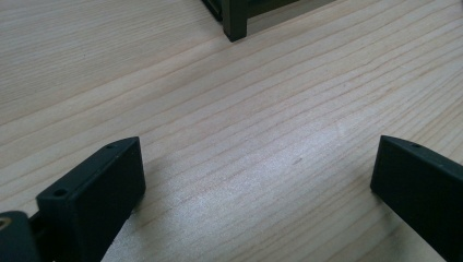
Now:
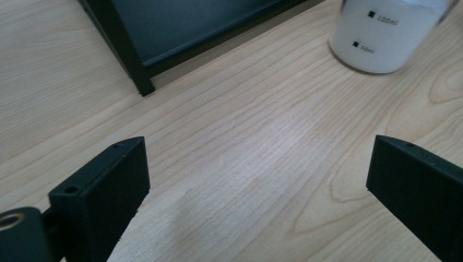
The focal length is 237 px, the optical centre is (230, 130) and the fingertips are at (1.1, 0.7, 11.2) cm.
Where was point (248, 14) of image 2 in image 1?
out of view
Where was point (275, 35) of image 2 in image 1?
out of view
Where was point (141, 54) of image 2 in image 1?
out of view
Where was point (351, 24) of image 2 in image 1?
out of view
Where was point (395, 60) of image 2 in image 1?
out of view
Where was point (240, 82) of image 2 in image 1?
[352, 38]
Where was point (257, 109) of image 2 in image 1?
[377, 73]
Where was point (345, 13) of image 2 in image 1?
out of view
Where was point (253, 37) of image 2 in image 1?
out of view
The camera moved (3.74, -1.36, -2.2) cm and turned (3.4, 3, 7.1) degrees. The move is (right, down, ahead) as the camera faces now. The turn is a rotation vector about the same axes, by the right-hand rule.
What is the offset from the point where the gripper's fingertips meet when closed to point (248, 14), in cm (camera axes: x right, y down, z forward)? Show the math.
In image 1: out of view, so can't triangulate
Depth by eye ≈ 14.8 cm
Right of the camera = (x - centre x) × depth / focal length = (248 - 230) × 14.8 / 237 = 1.1 cm
Down from the camera = (y - centre y) × depth / focal length = (14 - 130) × 14.8 / 237 = -7.2 cm
From the fingertips = (right, down, depth) - fingertips = (1.1, -7.2, 14.8) - (1.1, 0.7, 11.2) = (0.0, -7.9, 3.6) cm
Is that point where the fingertips would close? no
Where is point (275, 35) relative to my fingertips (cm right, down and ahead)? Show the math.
In image 1: out of view, so can't triangulate
Depth by eye ≈ 15.0 cm
Right of the camera = (x - centre x) × depth / focal length = (275 - 230) × 15.0 / 237 = 2.8 cm
Down from the camera = (y - centre y) × depth / focal length = (35 - 130) × 15.0 / 237 = -6.0 cm
From the fingertips = (right, down, depth) - fingertips = (2.8, -6.0, 15.0) - (1.1, 0.7, 11.2) = (1.7, -6.7, 3.8) cm
Is that point where the fingertips would close? no
